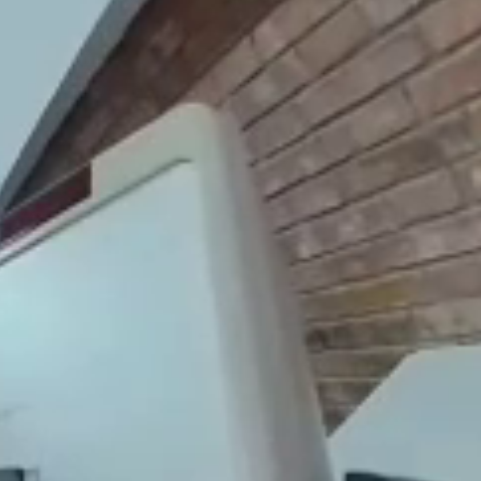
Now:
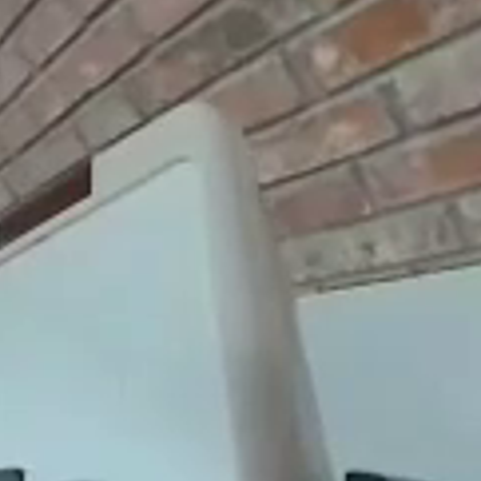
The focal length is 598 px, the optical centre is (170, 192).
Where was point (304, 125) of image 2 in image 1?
[462, 220]
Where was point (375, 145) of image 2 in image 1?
out of view
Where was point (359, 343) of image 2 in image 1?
out of view
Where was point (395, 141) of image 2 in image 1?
out of view
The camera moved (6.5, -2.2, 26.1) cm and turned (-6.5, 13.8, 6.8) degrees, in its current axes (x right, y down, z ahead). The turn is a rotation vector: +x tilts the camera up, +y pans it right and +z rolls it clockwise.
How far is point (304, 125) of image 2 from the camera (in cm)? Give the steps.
In image 1: (462, 220)
Lens distortion: too large to triangulate
Estimated depth: about 51.9 cm
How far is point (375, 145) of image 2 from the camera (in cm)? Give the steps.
In image 1: out of view, so can't triangulate
Estimated depth: about 48.6 cm
